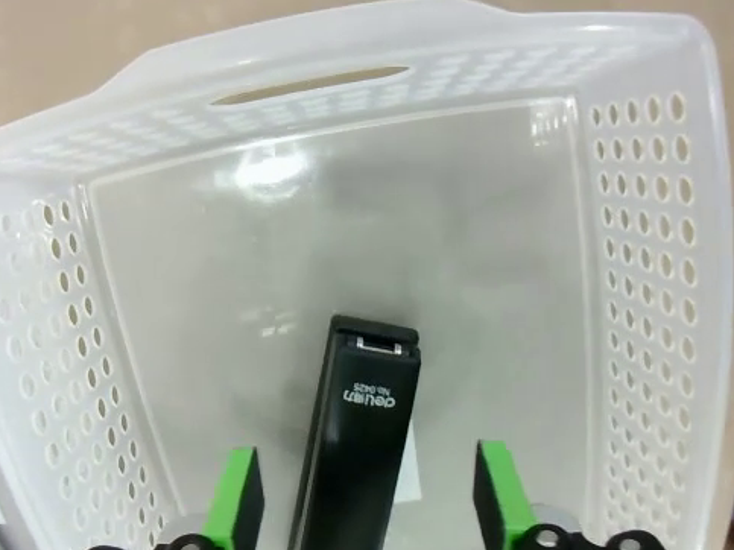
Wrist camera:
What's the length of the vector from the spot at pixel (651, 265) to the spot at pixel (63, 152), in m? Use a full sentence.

The distance of the spot at pixel (651, 265) from the spot at pixel (63, 152) is about 0.185 meters.

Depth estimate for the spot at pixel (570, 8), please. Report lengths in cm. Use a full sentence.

In this image, the depth of the spot at pixel (570, 8) is roughly 18.8 centimeters.

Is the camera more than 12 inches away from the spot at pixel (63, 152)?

No.

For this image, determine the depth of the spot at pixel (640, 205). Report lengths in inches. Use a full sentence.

In camera coordinates, the spot at pixel (640, 205) has a depth of 6.4 inches.

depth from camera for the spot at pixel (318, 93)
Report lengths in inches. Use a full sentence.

In this image, the depth of the spot at pixel (318, 93) is roughly 5.9 inches.

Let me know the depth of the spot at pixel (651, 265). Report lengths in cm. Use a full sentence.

In this image, the depth of the spot at pixel (651, 265) is roughly 16.4 centimeters.

